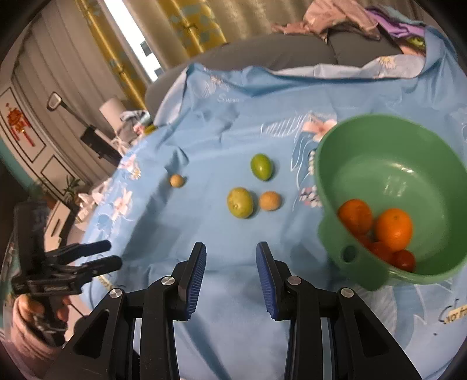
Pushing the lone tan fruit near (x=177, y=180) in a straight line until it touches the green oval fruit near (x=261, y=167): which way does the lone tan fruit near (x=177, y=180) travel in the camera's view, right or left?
right
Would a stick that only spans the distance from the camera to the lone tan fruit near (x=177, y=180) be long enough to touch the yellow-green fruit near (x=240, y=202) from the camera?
yes
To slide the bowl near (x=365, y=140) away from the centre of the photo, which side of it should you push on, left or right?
left
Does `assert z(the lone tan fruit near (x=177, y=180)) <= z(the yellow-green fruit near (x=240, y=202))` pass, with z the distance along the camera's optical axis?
no
